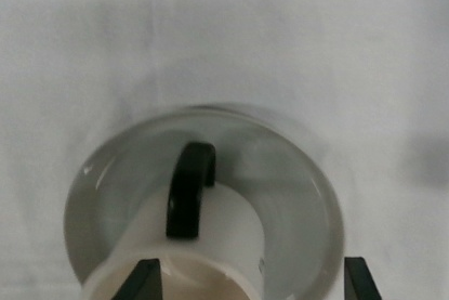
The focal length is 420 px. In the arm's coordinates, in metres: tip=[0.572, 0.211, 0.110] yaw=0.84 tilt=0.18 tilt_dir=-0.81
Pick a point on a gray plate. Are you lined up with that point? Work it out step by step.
Gray plate: at (298, 196)
Where the gripper would land: (262, 167)
Gap right in the image ≈ 0.022 m
Gap up in the image ≈ -0.020 m
Image right, in the arm's axes = (cos(yaw), sin(yaw)) = (cos(0.84), sin(0.84)) = (0.667, 0.745)
Image up, in the arm's axes = (-sin(yaw), cos(yaw)) = (-0.745, 0.667)
Move = gap right × image right + gap up × image up = 0.022 × (0.667, 0.745) + (-0.020) × (-0.745, 0.667) = (0.030, 0.003) m
Goal = tip + move = (0.572, 0.211) + (0.030, 0.003) = (0.602, 0.214) m
Distance to move = √(0.030² + 0.003²) = 0.030 m
Lined up (within 0.02 m)? 0.030 ≥ 0.02, so no
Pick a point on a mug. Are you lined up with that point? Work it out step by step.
Mug: at (224, 232)
Where the gripper would land: (262, 167)
Gap right in the image ≈ -0.020 m
Gap up in the image ≈ -0.022 m
Image right, in the arm's axes = (cos(yaw), sin(yaw)) = (cos(0.84), sin(0.84)) = (0.667, 0.745)
Image up, in the arm's axes = (-sin(yaw), cos(yaw)) = (-0.745, 0.667)
Move = gap right × image right + gap up × image up = -0.020 × (0.667, 0.745) + (-0.022) × (-0.745, 0.667) = (0.003, -0.030) m
Goal = tip + move = (0.572, 0.211) + (0.003, -0.030) = (0.575, 0.181) m
Distance to move = √(0.003² + (-0.030)²) = 0.030 m
Lined up (within 0.02 m)? 0.030 ≥ 0.02, so no
